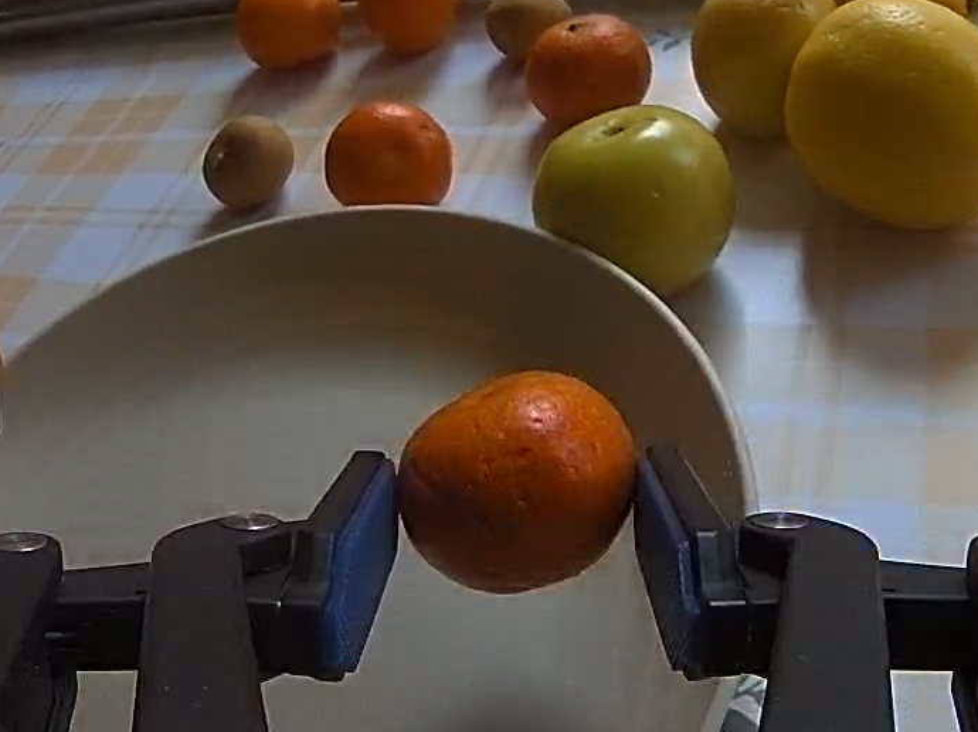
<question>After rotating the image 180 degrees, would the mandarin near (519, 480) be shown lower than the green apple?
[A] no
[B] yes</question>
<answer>[A]</answer>
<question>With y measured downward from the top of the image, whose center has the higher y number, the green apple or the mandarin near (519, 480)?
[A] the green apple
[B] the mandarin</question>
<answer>[B]</answer>
